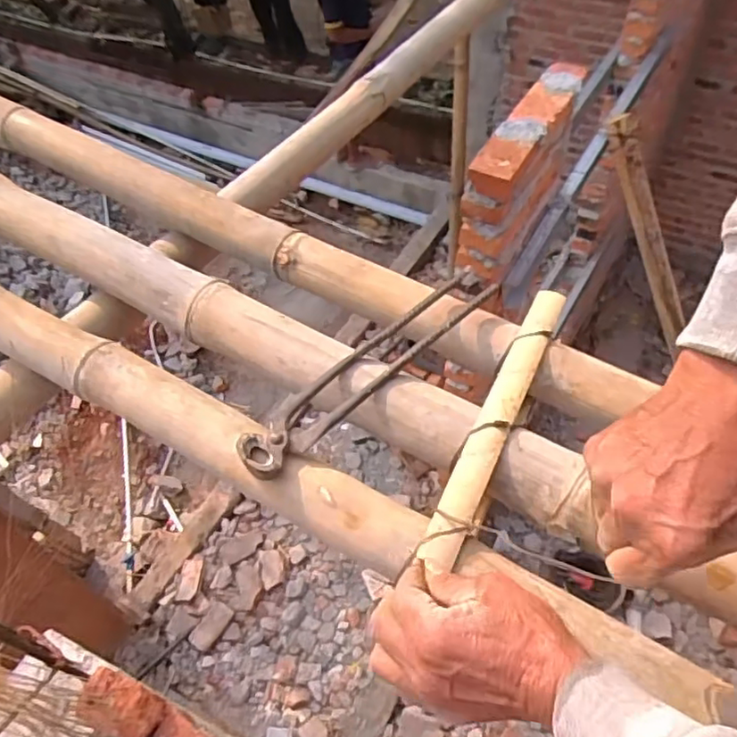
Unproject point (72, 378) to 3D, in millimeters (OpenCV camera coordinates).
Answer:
(-303, 11, 633)

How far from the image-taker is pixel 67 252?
0.739 meters

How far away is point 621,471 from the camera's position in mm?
345

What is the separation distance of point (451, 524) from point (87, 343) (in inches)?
16.44

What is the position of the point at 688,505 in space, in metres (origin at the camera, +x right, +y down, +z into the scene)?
(0.167, 0.071, 0.322)

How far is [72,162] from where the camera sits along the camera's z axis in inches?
33.10

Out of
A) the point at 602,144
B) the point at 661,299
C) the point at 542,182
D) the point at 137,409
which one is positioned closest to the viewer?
the point at 137,409

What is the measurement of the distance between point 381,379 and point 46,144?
0.614 metres

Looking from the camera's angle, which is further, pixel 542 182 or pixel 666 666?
pixel 542 182

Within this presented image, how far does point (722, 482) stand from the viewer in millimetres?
321

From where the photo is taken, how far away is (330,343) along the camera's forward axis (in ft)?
2.092

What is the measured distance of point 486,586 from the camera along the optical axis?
40.0 centimetres

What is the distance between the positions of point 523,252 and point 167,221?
35.16 inches

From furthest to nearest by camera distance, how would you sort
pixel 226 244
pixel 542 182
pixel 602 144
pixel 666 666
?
pixel 602 144 > pixel 542 182 > pixel 226 244 > pixel 666 666

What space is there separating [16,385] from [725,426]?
2.259 feet

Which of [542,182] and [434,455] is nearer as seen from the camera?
[434,455]

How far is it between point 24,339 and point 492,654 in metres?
0.560

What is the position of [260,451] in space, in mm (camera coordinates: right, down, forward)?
(-97, 75, 556)

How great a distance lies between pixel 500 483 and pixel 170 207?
545 mm

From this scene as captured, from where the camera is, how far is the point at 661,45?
2.055 metres

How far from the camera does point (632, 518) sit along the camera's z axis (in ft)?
1.089

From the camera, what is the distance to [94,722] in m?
0.553

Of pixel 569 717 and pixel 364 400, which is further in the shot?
pixel 364 400
